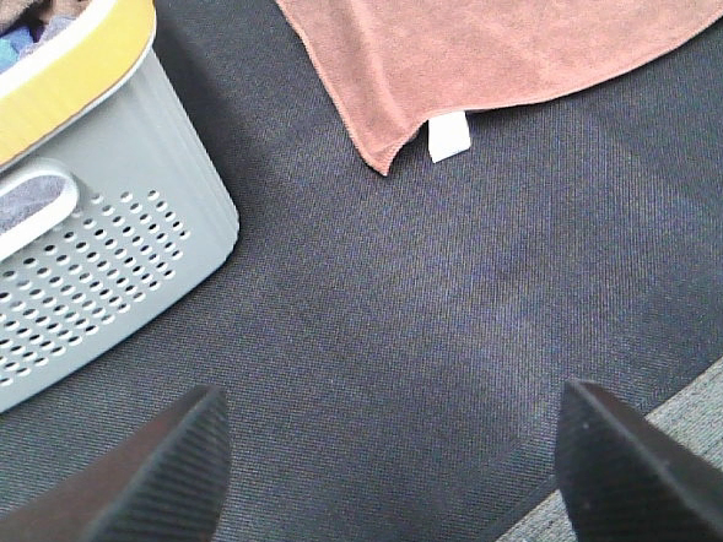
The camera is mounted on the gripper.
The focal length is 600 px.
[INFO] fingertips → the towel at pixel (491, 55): 39.1 centimeters
